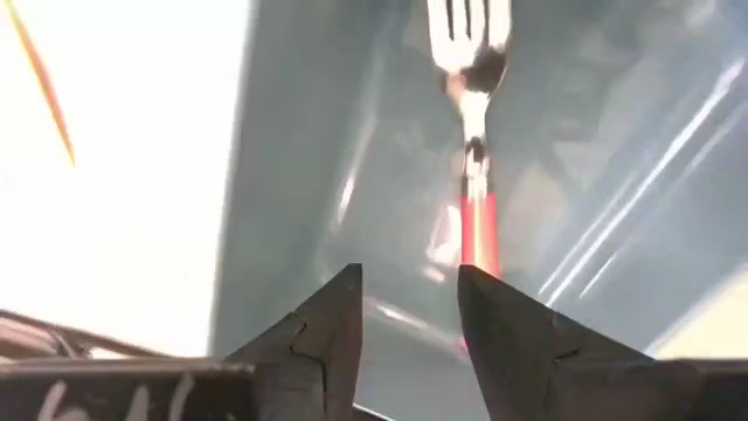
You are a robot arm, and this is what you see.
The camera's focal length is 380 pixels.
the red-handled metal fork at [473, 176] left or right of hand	right
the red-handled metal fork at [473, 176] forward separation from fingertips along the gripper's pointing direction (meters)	0.061
